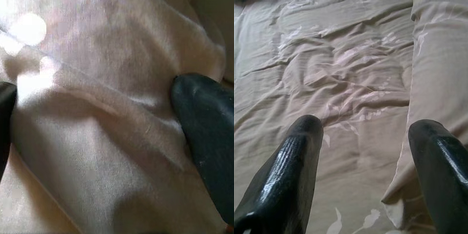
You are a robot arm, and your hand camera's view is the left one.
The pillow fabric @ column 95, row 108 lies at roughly eight centimetres from the camera.
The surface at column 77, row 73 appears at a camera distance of eight centimetres.
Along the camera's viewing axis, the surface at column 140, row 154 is eight centimetres out.
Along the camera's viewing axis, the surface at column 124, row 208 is eight centimetres out.
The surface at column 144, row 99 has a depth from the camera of nine centimetres.
